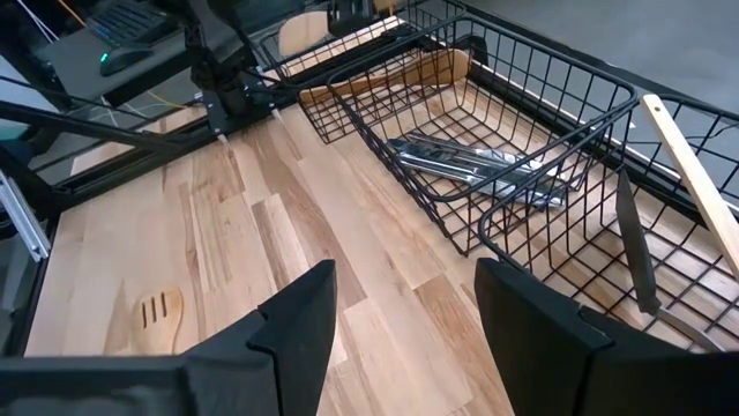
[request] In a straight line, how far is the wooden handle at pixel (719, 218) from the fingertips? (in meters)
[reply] 0.272
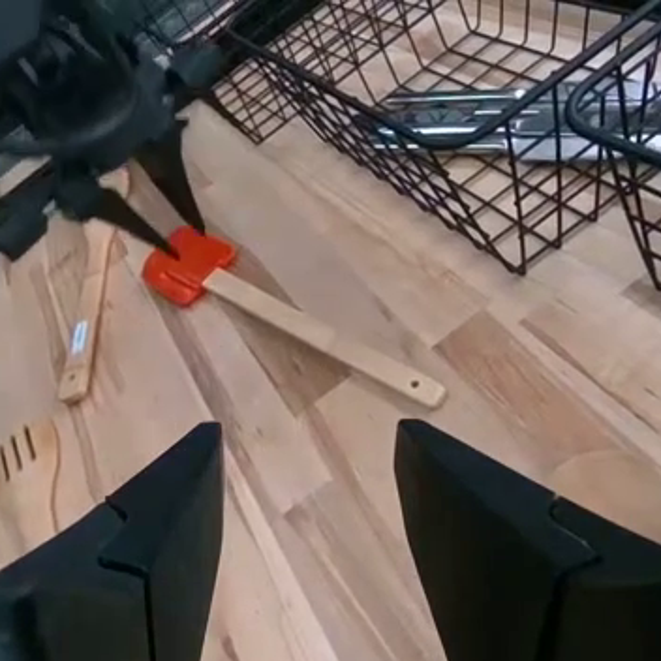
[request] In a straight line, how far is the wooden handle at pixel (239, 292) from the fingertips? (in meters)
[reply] 0.349
